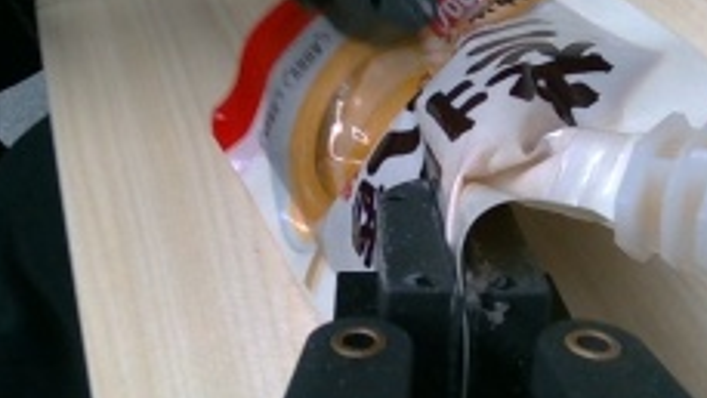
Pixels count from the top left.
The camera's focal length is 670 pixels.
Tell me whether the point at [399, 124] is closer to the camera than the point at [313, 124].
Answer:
Yep.
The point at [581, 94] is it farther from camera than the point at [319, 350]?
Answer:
Yep.
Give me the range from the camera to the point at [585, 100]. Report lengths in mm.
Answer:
90 mm.
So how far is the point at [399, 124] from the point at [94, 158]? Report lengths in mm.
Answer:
157 mm.
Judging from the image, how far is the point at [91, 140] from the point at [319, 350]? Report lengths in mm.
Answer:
198 mm.
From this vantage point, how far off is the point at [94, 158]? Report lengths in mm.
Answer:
236 mm.
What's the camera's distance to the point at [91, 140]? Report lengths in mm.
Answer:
242 mm.
